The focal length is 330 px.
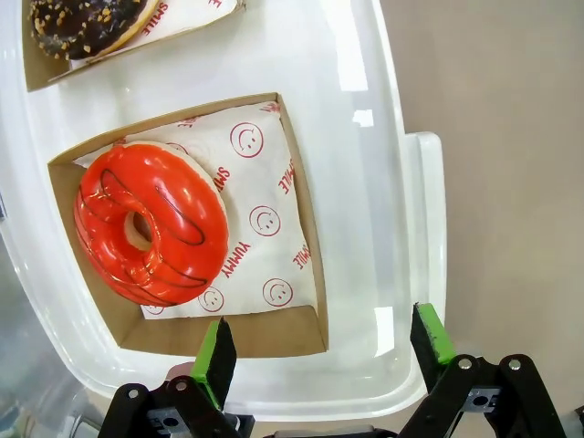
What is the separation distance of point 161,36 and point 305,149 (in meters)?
0.093

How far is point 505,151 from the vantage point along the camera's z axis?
15.3 cm

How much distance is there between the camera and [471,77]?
0.469ft

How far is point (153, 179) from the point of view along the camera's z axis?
145 millimetres

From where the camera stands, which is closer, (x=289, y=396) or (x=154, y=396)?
(x=154, y=396)

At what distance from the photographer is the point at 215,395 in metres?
0.102

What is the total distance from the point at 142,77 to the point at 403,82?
140 mm

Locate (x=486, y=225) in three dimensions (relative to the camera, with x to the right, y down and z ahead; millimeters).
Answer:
(114, 1, 169)

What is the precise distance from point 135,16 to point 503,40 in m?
0.191

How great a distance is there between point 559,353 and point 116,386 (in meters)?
0.385

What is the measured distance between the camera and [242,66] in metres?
0.150

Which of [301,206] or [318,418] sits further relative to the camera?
[318,418]

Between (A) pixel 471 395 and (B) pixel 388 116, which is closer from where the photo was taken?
(A) pixel 471 395

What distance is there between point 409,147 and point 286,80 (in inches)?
2.58

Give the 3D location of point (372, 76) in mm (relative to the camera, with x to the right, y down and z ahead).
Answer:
(38, -69, 141)

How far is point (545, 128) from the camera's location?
14.4 cm

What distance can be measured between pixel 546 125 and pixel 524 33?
0.055 meters

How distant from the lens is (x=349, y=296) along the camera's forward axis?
18.5 cm

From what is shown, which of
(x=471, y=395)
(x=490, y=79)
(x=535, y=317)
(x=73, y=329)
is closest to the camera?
(x=471, y=395)

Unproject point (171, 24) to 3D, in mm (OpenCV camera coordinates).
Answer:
(-59, -98, 135)

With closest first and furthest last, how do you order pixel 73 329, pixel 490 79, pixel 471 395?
pixel 471 395 < pixel 490 79 < pixel 73 329

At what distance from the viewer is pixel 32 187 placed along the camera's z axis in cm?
19.4

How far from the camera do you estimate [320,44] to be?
140 millimetres
